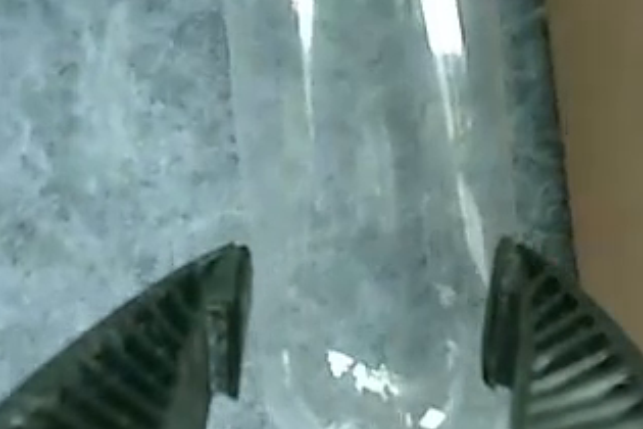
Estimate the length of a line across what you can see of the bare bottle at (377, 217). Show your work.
Real span ≈ 5.0 cm
Endpoints: (247, 226), (515, 209)
Span in pixels = √((515 − 247)² + (226 − 209)²) = 269 px
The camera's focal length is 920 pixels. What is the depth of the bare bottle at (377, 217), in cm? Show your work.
Depth = focal length × real span ÷ span in pixels = 920 × 5.0 ÷ 269 = 17.1 cm
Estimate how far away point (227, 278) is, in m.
0.12
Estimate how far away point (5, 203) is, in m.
0.15
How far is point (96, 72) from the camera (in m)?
0.15
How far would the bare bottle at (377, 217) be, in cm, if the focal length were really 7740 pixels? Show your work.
Depth = focal length × real span ÷ span in pixels = 7740 × 5.0 ÷ 269 = 143.9 cm
